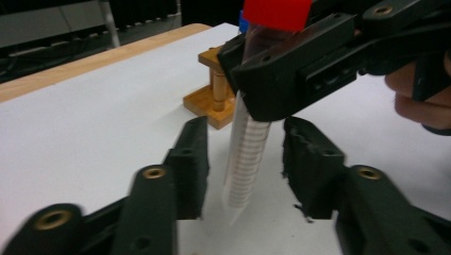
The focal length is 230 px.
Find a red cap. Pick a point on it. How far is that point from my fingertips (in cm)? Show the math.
Where the fingertips would meet: pixel (246, 141), depth ≈ 11.2 cm
Red cap: pixel (278, 14), depth ≈ 7.1 cm
Ahead = object depth - fingertip depth = 7.1 - 11.2 = -4.1 cm
Right of the fingertips ≈ 0.6 cm
Down from the fingertips ≈ -4.2 cm
Distance = sqrt(ahead^2 + right^2 + down^2) = sqrt((-4.1)^2 + 0.6^2 + (-4.2)^2) = 5.9 cm
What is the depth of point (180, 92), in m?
0.34
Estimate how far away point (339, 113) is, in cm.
32.0
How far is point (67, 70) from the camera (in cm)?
40.7
